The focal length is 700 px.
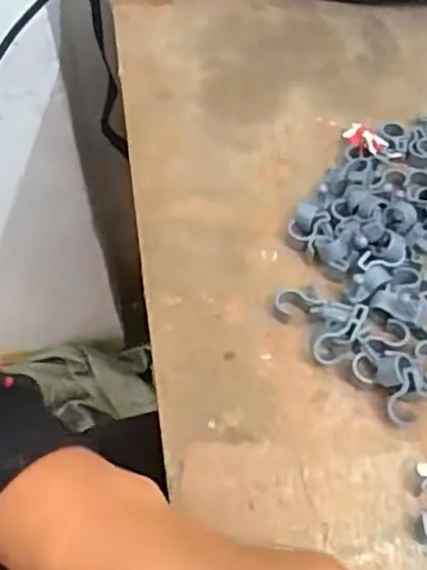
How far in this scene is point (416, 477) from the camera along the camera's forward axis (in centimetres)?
29.2

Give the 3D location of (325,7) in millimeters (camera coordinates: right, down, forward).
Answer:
(83, -205, 509)

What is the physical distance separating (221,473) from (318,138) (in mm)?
214

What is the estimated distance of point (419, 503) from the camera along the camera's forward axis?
0.287m

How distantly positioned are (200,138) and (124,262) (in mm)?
724

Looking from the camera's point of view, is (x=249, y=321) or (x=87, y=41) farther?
(x=87, y=41)

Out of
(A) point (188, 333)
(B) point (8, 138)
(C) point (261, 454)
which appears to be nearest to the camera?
(C) point (261, 454)

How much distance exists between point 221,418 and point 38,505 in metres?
0.095

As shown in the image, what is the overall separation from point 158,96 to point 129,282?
0.732 metres

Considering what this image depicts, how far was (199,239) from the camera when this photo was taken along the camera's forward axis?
37.3cm

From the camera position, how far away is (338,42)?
1.551ft

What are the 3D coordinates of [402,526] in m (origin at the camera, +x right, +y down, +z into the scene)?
(0.077, 0.098, 0.282)

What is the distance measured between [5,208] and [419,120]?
0.580 metres

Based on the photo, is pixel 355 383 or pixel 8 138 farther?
pixel 8 138

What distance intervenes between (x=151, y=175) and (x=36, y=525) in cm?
22.4

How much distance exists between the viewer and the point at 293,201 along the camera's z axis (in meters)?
0.382

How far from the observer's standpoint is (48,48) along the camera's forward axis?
0.638 metres

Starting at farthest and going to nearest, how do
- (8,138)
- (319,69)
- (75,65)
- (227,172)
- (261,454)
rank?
(75,65) → (8,138) → (319,69) → (227,172) → (261,454)

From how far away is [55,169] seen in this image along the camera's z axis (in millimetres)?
808

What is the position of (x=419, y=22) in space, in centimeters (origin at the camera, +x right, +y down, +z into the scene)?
(15.0, -19.0, 49.8)

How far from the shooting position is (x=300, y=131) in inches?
16.58

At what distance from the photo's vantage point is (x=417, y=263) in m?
0.348

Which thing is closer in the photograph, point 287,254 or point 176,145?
point 287,254
